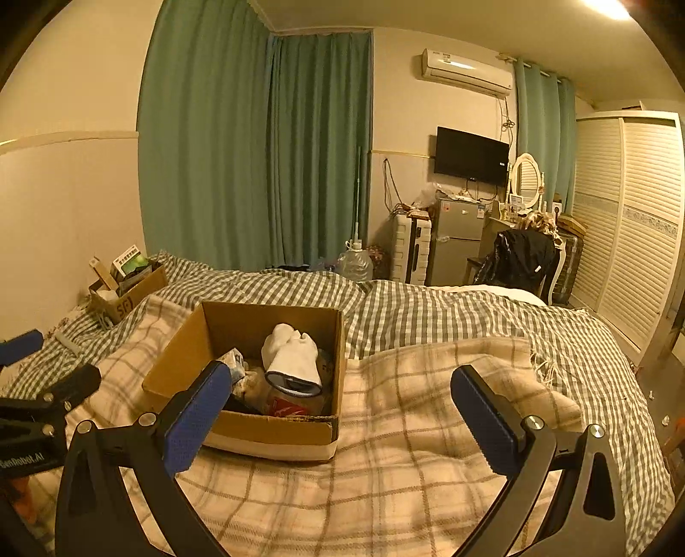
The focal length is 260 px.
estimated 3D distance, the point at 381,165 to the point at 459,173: 70cm.
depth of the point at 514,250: 121cm.
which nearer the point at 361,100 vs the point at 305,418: The point at 305,418.
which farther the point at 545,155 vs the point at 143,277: The point at 545,155.
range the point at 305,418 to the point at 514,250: 142cm.
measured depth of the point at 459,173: 202cm.
